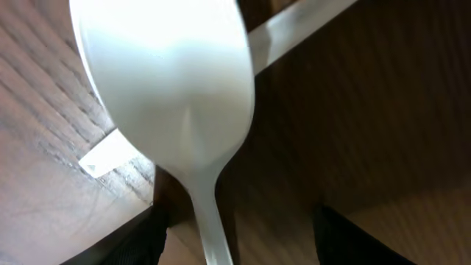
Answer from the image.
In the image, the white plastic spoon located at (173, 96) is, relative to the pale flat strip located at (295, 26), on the left.
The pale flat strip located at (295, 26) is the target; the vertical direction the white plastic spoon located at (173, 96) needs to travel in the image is up.
